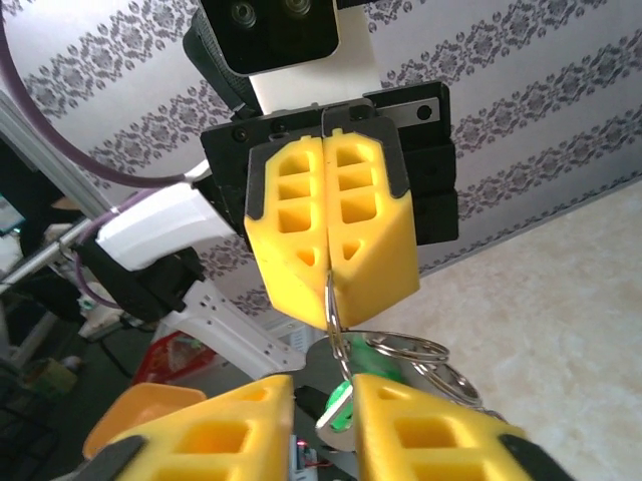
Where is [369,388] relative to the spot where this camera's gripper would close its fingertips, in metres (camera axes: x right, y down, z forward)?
(0.009, -0.006, -0.012)

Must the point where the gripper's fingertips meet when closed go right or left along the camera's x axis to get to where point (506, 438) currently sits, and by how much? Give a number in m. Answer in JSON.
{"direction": "right", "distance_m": 0.029}

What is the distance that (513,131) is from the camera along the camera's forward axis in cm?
71.7

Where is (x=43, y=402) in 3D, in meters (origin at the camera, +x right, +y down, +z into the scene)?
(-2.036, 1.157, 2.861)

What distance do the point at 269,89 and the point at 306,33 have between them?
0.03 meters

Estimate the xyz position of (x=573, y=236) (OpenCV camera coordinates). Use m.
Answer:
(0.442, -0.014, 0.686)

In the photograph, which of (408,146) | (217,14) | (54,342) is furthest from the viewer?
(54,342)

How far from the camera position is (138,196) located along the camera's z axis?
0.38 m

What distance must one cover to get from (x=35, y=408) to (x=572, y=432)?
3456 millimetres

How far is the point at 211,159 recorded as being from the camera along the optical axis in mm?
163

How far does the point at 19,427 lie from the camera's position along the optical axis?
2.53 m

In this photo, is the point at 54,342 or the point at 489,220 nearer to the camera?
the point at 489,220

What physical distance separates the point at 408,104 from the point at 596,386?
0.52 meters

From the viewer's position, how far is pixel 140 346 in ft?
9.01

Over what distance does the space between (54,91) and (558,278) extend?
0.87m

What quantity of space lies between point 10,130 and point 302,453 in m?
0.71

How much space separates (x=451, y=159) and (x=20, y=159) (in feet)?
2.97

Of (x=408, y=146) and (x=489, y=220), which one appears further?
(x=489, y=220)

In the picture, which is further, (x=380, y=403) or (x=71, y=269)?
(x=71, y=269)

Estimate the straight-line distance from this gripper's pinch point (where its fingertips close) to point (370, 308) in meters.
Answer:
0.03

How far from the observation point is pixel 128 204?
15.20 inches

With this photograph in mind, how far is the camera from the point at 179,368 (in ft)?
3.04

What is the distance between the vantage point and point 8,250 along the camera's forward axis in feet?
2.71

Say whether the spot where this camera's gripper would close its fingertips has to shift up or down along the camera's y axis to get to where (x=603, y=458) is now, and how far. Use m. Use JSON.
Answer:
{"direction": "down", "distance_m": 0.203}

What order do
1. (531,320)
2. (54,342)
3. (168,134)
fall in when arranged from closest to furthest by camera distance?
(531,320) → (168,134) → (54,342)

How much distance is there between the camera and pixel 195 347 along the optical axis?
3.171 ft

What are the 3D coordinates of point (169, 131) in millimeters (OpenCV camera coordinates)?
(-263, -195, 677)
